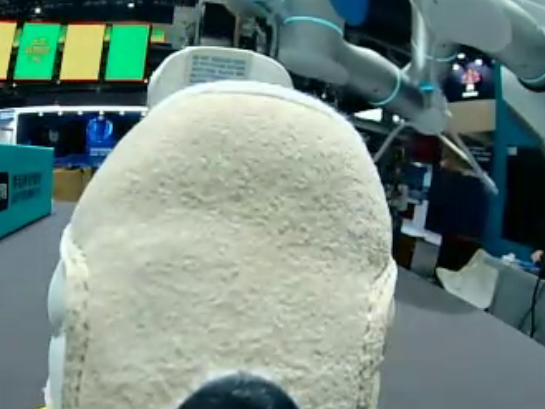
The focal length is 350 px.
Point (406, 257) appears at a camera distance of 350.4 cm.
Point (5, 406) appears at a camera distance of 10.4 cm.
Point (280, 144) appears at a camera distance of 6.5 cm.
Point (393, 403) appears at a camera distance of 16.4 cm.
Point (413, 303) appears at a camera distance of 35.1 cm.
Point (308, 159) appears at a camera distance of 6.6 cm.
